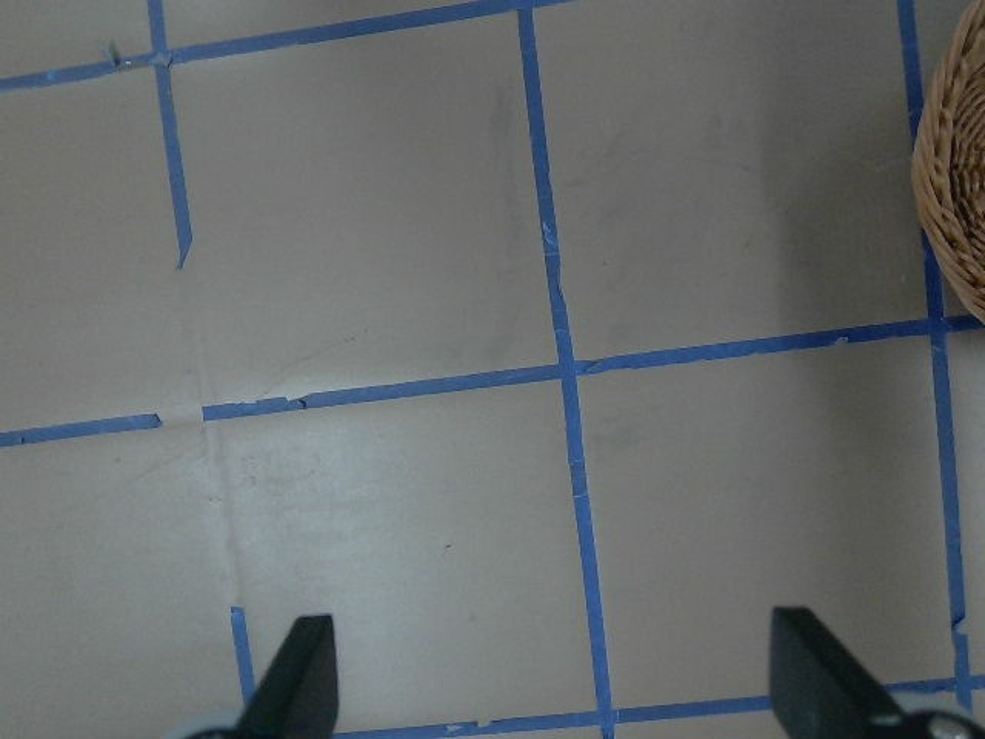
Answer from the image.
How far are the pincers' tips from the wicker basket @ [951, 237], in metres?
0.351
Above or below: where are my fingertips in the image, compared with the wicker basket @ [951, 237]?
below
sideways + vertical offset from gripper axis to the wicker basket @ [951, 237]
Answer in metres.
0.234 right, 0.103 up
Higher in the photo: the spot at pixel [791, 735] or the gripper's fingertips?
the gripper's fingertips
